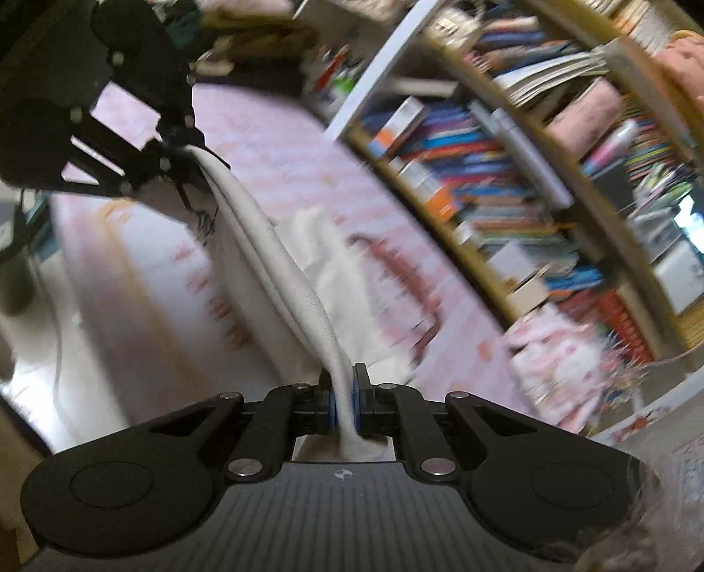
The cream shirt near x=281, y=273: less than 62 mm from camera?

No

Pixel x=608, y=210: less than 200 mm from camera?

No

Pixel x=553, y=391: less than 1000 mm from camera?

Yes

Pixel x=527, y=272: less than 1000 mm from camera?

Yes

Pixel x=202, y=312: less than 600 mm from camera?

Yes

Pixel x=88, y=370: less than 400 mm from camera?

Yes

